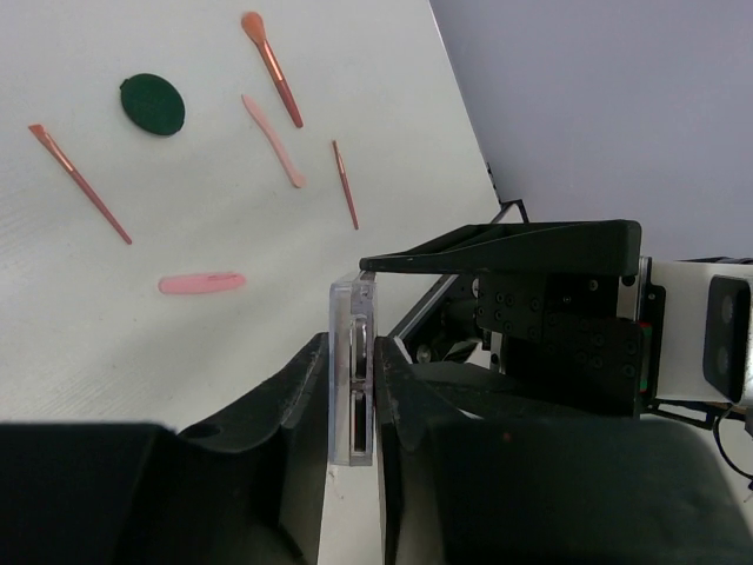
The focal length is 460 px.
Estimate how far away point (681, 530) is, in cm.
2.9
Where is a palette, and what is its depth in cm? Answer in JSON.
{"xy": [355, 377], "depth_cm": 12.9}
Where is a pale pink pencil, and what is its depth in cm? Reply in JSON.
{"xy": [275, 143], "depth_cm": 46.9}
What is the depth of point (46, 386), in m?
0.328
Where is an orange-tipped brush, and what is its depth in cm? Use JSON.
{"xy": [272, 65], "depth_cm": 46.4}
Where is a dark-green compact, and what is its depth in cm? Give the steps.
Pixel: (154, 105)
Edges: (121, 105), (184, 105)
Span in pixels = 184 - 121 = 63 px
Actual span ≈ 5.1 cm
Distance from the camera = focal length * actual span / span in pixels = 460 * 5.1 / 63 = 37.2 cm
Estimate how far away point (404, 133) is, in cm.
61.5
